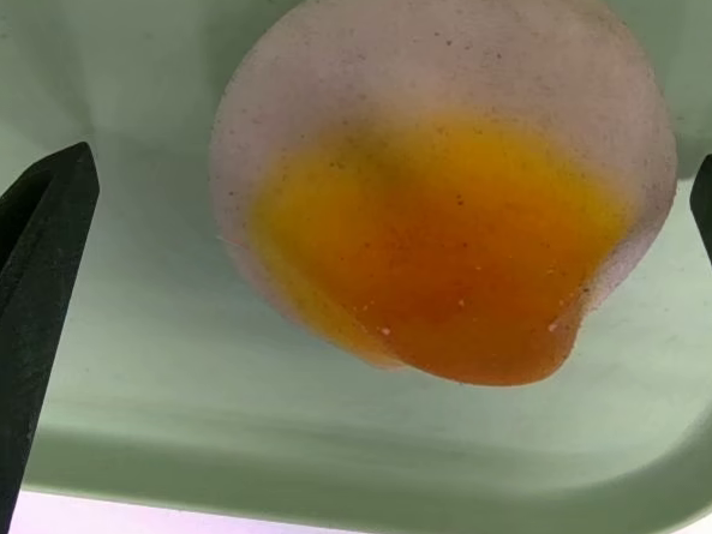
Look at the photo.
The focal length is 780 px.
I'm curious, is the yolk wider than 9 cm?
A: Yes B: No
Answer: B
Tell me the move, in the camera's own directions (left/right, up/down, forward/back), that brings the egg seen at 444,157 to where the yolk seen at 440,229 is.
Answer: left: 0.0 cm, down: 0.9 cm, forward: 0.2 cm
